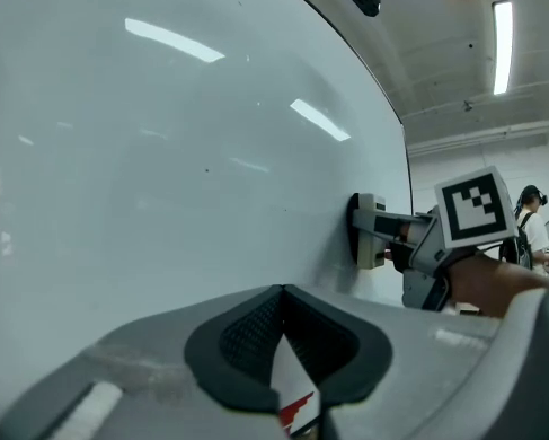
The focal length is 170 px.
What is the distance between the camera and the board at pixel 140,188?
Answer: approximately 9.1 cm
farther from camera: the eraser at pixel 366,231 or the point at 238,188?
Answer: the eraser at pixel 366,231
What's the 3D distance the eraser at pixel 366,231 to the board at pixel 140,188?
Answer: approximately 24.3 cm
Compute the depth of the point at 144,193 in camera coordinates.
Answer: approximately 9.3 cm
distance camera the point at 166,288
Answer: approximately 10.3 cm
